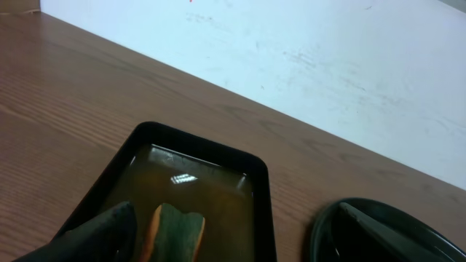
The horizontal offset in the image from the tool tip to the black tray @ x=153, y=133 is 113 mm left.
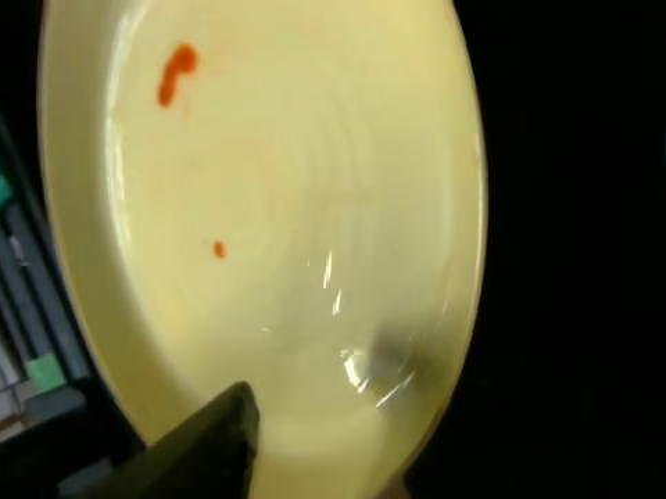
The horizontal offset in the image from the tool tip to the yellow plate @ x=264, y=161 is 38 mm left.
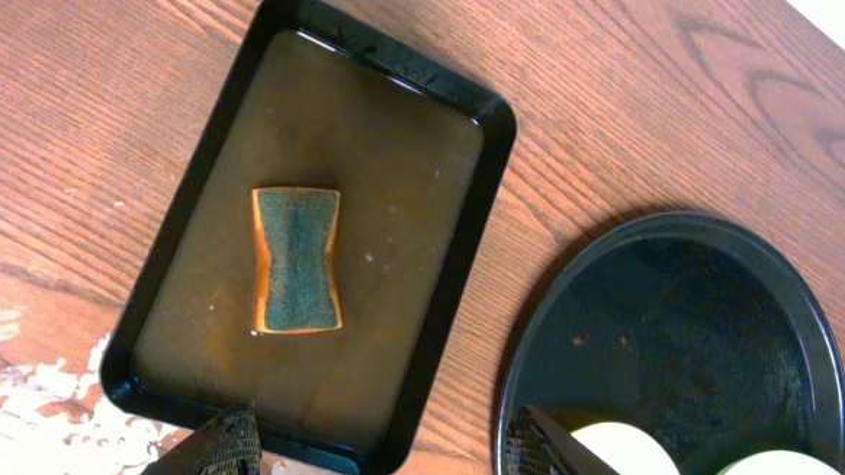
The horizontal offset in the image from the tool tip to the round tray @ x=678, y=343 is 255 mm right.
